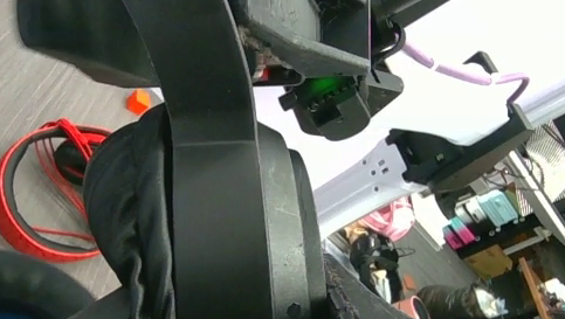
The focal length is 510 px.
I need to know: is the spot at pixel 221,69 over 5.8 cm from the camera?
Yes.
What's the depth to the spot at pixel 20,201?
54.0 cm.
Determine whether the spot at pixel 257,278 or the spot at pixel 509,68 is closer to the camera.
The spot at pixel 257,278.
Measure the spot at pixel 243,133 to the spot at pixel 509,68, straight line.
80.3 cm.
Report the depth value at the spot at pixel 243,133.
10.5 cm.
